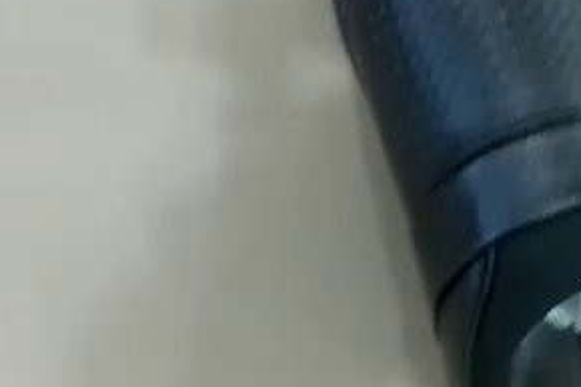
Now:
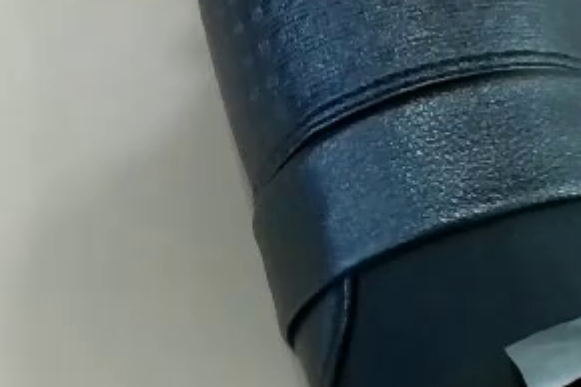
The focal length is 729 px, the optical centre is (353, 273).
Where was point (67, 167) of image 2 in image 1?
[231, 200]
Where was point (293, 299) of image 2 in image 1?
[443, 273]
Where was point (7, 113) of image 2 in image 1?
[184, 155]
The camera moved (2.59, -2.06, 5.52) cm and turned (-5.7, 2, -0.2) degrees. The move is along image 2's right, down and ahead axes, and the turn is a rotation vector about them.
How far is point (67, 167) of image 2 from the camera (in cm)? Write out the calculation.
Match in image 1: (231, 200)
Lens distortion: too large to triangulate
Depth by eye ≈ 17.8 cm
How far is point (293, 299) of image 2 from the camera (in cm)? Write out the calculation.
Match in image 1: (443, 273)
Lens distortion: small
Corrected for the turn = (443, 273) rotated by (5.7, -2, 0.2) degrees = (418, 201)
Shift in x = 418 - 293 = 125 px
Pixels from centre = 418 - 353 = 65 px
Depth = (focal length · move right - pixels from centre · move ahead) / shift = (729 · 2.59 - 65 · 5.52) / 125 = (1888.11 - 358.8) / 125 = 1529.31 / 125 = 12.2 cm
